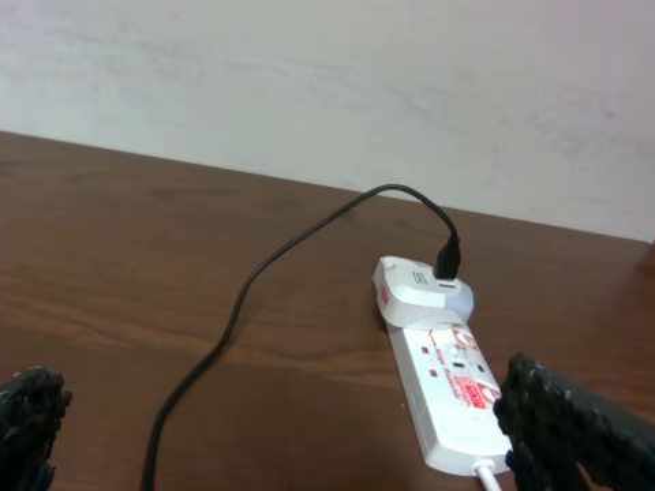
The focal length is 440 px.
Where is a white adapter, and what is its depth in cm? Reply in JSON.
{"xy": [426, 304], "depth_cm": 33.6}
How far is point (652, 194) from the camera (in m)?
0.609
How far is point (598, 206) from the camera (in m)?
0.622
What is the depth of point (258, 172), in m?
0.620
